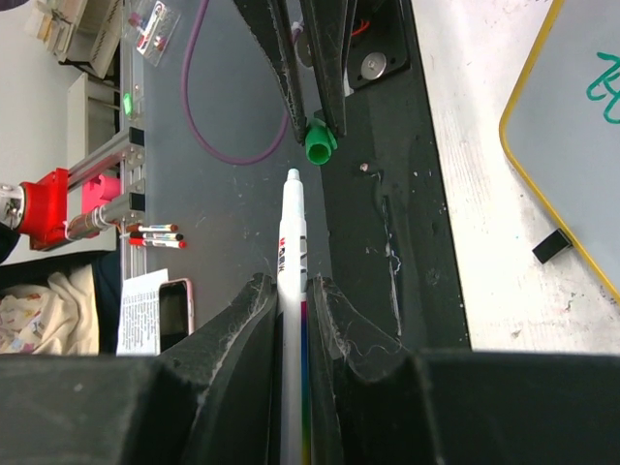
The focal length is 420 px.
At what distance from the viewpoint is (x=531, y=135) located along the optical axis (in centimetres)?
29.9

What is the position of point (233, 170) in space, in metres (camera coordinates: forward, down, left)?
(0.582, -0.085, 0.105)

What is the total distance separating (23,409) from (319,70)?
17.2 cm

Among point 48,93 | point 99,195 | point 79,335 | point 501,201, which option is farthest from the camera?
point 48,93

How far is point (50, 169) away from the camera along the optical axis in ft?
7.262

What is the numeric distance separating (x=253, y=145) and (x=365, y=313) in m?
0.274

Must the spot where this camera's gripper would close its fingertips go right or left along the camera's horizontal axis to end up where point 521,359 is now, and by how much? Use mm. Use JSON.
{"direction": "right", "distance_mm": 23}

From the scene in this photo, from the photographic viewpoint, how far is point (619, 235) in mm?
260

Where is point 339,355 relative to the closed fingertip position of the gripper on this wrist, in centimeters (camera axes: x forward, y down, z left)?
(-7.3, 0.4, -1.2)

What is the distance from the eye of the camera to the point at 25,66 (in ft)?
7.280

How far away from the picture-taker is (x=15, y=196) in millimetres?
847

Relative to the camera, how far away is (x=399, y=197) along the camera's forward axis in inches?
16.33

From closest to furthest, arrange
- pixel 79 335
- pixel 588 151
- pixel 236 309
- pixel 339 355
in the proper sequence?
pixel 339 355 → pixel 236 309 → pixel 588 151 → pixel 79 335

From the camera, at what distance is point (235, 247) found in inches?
22.01

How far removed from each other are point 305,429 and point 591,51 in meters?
0.242

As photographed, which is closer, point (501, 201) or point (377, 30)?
point (501, 201)

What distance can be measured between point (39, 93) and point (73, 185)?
1.792 m

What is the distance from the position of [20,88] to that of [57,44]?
0.319 metres

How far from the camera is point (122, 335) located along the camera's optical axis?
71.0 centimetres

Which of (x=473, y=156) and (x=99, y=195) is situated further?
(x=99, y=195)

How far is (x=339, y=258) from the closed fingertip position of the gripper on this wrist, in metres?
0.303

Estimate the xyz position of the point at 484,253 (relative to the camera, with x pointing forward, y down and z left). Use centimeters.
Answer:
(36.0, 1.8, -14.9)

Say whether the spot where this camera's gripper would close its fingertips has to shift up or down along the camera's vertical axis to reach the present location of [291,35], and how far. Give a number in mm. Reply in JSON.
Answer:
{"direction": "up", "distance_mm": 98}

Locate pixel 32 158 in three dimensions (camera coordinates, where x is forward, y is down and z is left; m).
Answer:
(2.160, -0.390, 1.461)

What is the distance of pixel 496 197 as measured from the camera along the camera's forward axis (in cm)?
35.9

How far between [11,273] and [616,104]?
3.308ft

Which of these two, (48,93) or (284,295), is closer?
(284,295)
